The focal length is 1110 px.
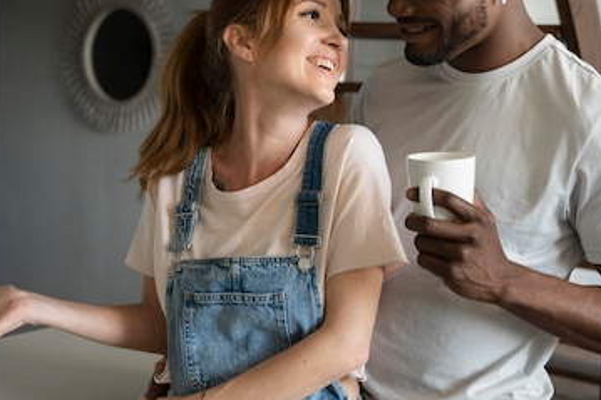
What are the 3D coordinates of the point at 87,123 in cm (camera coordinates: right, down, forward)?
(-104, -38, 536)

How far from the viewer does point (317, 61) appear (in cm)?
157

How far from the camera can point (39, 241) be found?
5.62 meters

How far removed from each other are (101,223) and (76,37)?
0.91 metres

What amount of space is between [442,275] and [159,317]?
0.51m

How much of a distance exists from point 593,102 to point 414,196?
0.37 m

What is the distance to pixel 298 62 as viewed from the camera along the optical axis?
5.11 ft

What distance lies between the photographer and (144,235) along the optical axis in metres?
1.69

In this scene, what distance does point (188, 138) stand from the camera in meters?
1.67

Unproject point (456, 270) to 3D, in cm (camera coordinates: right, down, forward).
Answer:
(20, 9, 144)

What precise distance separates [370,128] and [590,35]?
136cm

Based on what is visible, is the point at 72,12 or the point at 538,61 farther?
the point at 72,12

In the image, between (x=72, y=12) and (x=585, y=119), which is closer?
(x=585, y=119)

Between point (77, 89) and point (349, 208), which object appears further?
point (77, 89)

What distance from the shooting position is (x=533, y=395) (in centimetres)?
172

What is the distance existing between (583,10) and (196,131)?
5.11 ft

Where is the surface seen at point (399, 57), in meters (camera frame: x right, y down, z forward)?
(0.17, -0.24, 1.91)

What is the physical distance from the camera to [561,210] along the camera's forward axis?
1.65 m

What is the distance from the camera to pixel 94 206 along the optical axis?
5.40 m

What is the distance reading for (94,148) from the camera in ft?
17.6

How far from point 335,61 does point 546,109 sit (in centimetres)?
32
